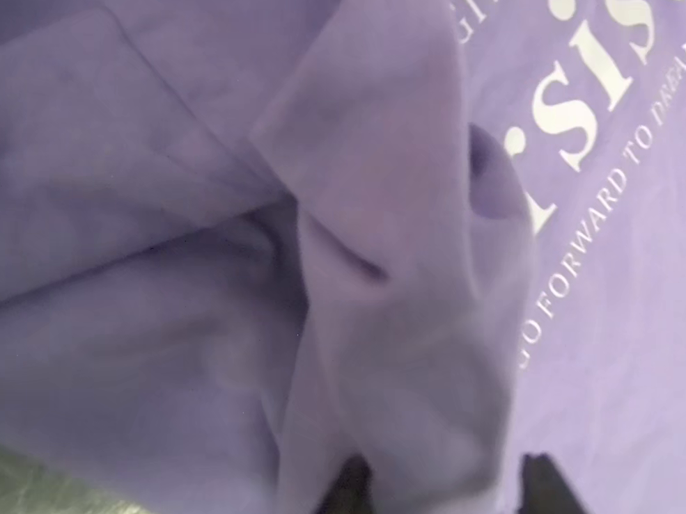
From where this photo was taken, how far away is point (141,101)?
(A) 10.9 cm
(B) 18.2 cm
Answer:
(A)
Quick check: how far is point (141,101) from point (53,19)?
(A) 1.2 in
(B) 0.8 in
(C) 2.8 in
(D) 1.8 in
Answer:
(B)
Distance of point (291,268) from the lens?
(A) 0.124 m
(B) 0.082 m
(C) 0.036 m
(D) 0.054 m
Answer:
(A)
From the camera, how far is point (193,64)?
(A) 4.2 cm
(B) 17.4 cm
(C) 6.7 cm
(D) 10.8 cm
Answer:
(D)
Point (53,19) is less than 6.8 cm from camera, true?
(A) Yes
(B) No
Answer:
(B)
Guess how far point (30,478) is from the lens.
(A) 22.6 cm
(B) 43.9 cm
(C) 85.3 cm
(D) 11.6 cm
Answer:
(D)
